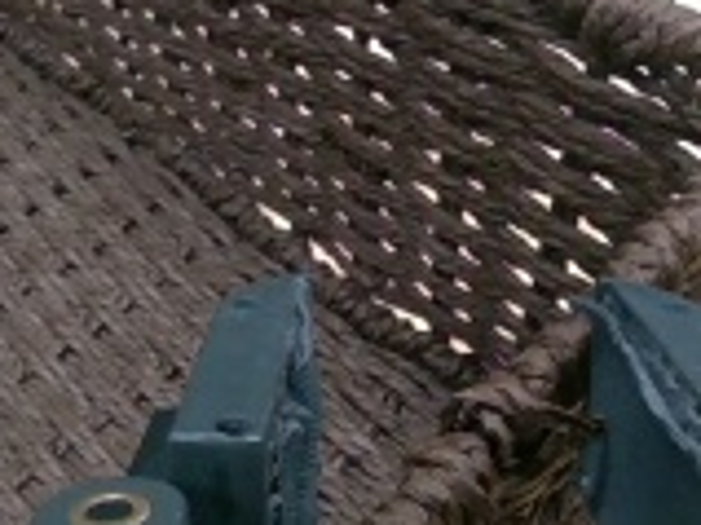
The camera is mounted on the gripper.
How much distance separates the camera from pixel <504, 24> in m? Tell me briefly.
0.194 metres or so.
How much distance separates the camera from pixel <451, 209> in m? Tell me briefly.
0.220 metres or so.
How much distance separates the camera from pixel <165, 41> in m? Tell me briefly.
0.265 metres or so.
How much distance separates the camera from pixel <451, 187> in m? Tell me briefly.
0.217 metres or so.
How much distance separates the camera from pixel <548, 403> in m? Tell me briefly.
0.099 metres or so.
